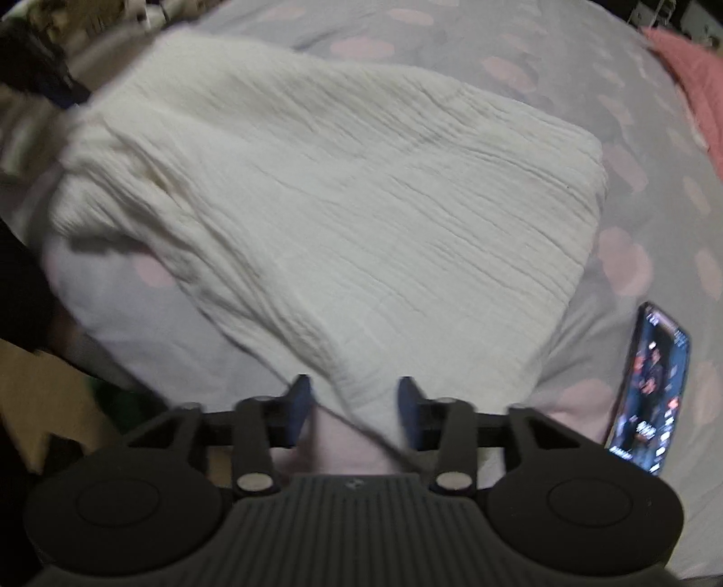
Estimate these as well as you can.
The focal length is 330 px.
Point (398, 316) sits 7.0 inches from the camera.
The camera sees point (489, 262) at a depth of 7.3 inches.
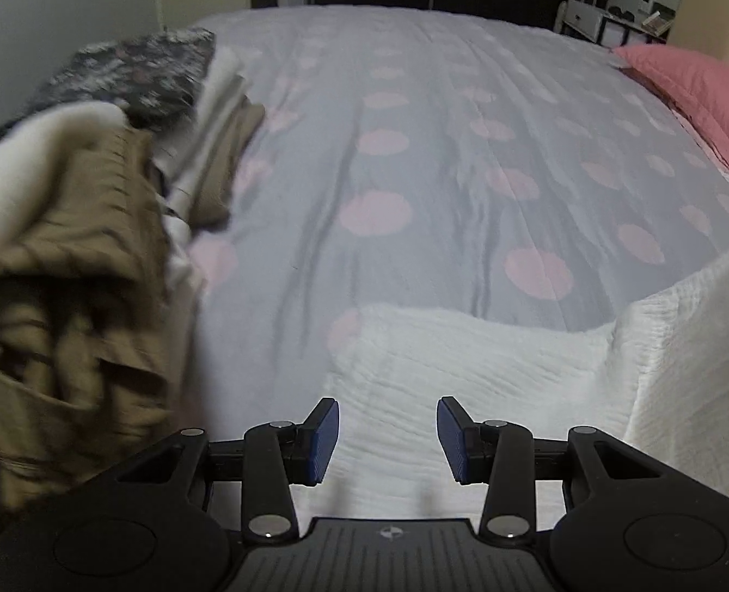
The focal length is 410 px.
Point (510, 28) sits 44.7 inches from the camera.
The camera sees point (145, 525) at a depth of 2.2 inches.
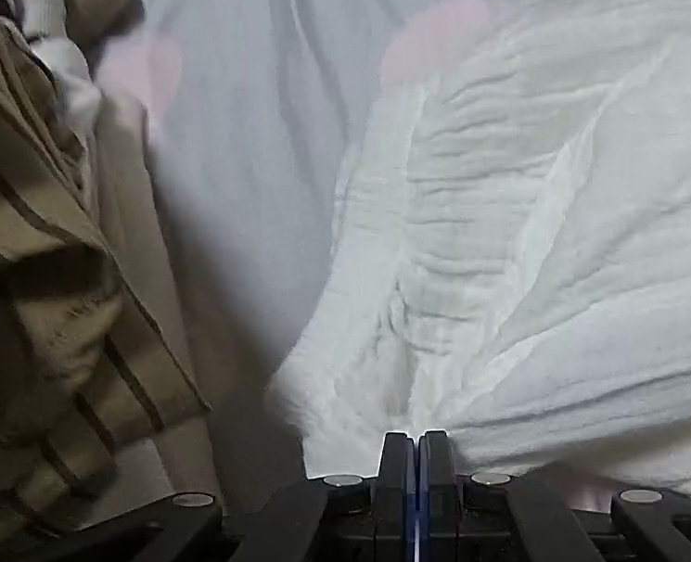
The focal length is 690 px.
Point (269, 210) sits 11.3 inches from the camera.
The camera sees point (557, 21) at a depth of 8.3 inches.
